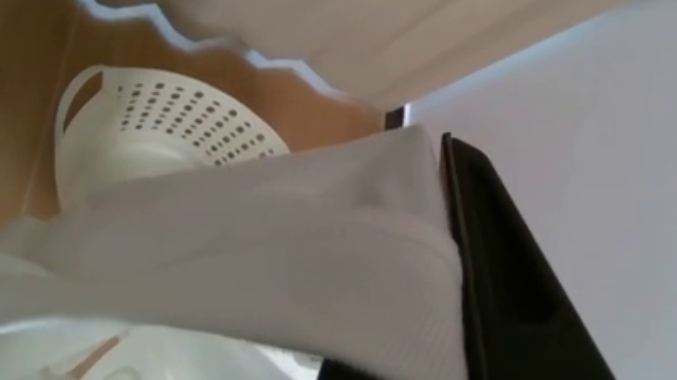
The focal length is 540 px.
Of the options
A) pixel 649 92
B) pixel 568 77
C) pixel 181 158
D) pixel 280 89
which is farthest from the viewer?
pixel 280 89

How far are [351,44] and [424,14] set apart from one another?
226 mm

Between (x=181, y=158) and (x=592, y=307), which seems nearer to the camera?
(x=592, y=307)

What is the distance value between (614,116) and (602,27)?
0.636ft

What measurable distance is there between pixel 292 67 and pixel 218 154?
1.297ft

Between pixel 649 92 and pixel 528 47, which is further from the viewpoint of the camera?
pixel 528 47

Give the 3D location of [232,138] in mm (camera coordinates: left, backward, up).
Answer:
(216, -1170, 108)

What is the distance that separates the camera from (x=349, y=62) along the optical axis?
1.389 meters

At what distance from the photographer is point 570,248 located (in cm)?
99.5

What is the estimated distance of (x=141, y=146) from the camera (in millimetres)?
1228

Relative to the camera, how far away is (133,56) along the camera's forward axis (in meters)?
1.306

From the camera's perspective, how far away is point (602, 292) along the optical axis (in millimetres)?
923

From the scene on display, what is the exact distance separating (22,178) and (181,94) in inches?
14.59

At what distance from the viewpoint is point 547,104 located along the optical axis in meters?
1.110

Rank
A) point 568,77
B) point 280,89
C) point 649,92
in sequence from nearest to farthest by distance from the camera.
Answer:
point 649,92, point 568,77, point 280,89

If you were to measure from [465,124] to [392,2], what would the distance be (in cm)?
36.5

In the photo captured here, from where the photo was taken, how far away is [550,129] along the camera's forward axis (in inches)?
43.07

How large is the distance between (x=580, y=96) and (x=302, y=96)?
2.471 feet

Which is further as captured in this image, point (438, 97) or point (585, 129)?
point (438, 97)

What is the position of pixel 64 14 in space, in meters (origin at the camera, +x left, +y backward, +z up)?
(0.589, -1.244, 0.383)

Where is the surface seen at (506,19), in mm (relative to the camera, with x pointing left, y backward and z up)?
(-352, -1104, 356)

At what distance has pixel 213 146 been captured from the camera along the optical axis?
1.229m

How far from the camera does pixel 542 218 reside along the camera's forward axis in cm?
106.8
